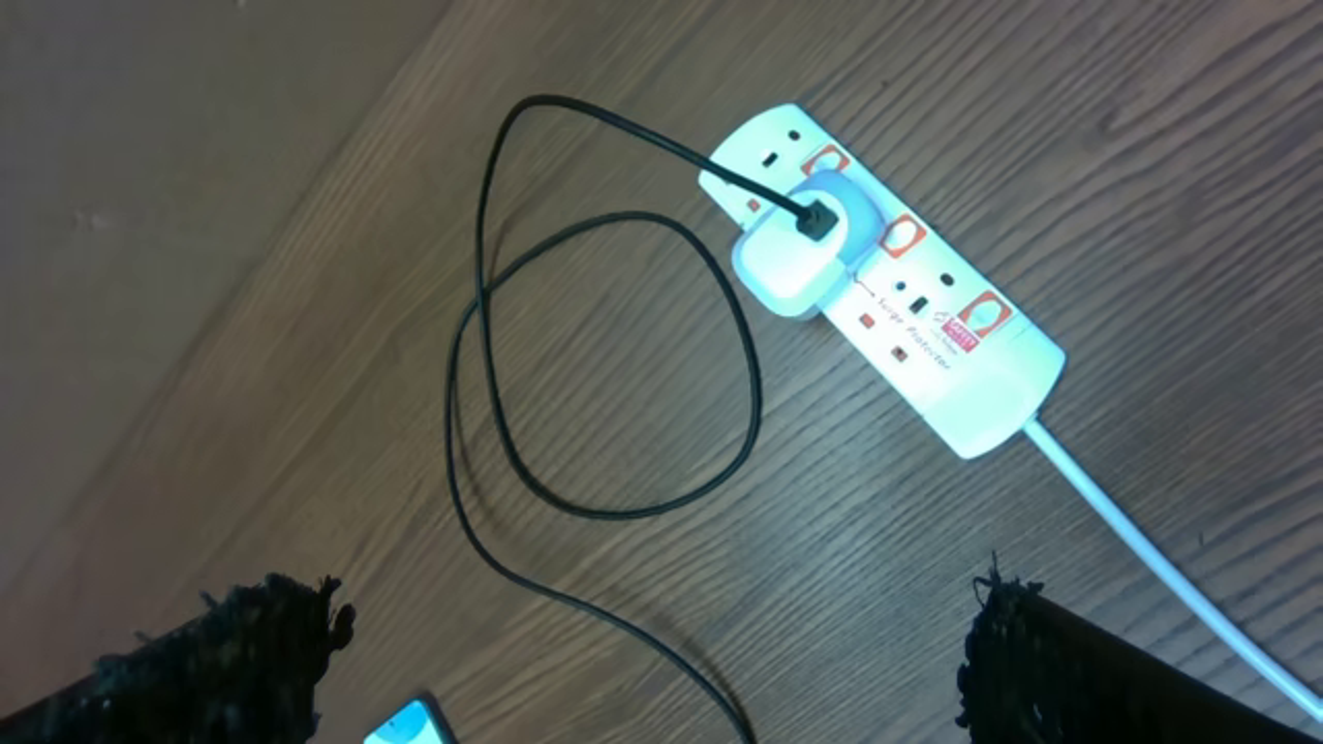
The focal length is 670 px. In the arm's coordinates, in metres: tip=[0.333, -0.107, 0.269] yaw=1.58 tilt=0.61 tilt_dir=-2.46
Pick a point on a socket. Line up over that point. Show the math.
Socket: at (889, 280)
Where the gripper would land: (871, 456)
Offset right in the picture ≈ 0.012 m
Offset up in the picture ≈ 0.088 m
Picture right, in the arm's axes = (cos(yaw), sin(yaw)) = (cos(1.58), sin(1.58)) = (-0.009, 1.000)
Picture up, in the arm's axes = (-sin(yaw), cos(yaw)) = (-1.000, -0.009)
Move = offset right × picture right + offset up × picture up = 0.012 × (-0.009, 1.000) + 0.088 × (-1.000, -0.009) = (-0.088, 0.011) m
Target = tip + move = (0.333, -0.107) + (-0.088, 0.011) = (0.245, -0.096) m
Length of the move = √((-0.088)² + 0.011²) = 0.089 m
Lined up to begin with (within 0.02 m)? 0.089 ≥ 0.02, so no
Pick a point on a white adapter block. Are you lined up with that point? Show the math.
White adapter block: at (792, 263)
Where the gripper would land: (871, 456)
Offset right in the picture ≈ -0.029 m
Offset up in the picture ≈ 0.094 m
Picture right, in the arm's axes = (cos(yaw), sin(yaw)) = (cos(1.58), sin(1.58)) = (-0.009, 1.000)
Picture up, in the arm's axes = (-sin(yaw), cos(yaw)) = (-1.000, -0.009)
Move = offset right × picture right + offset up × picture up = -0.029 × (-0.009, 1.000) + 0.094 × (-1.000, -0.009) = (-0.094, -0.030) m
Target = tip + move = (0.333, -0.107) + (-0.094, -0.030) = (0.239, -0.137) m
Length of the move = √((-0.094)² + (-0.030)²) = 0.099 m
Lined up (within 0.02 m)? 0.099 ≥ 0.02, so no
